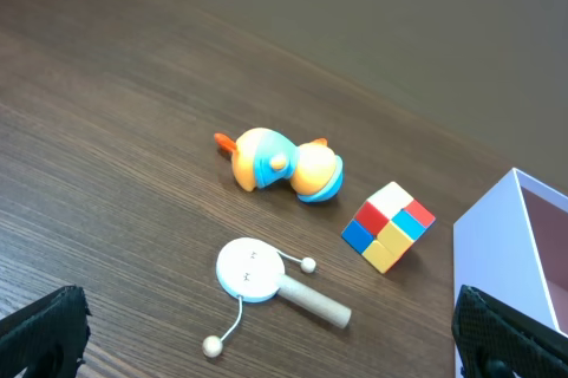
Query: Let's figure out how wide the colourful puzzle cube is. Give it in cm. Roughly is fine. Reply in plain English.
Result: 7 cm, roughly.
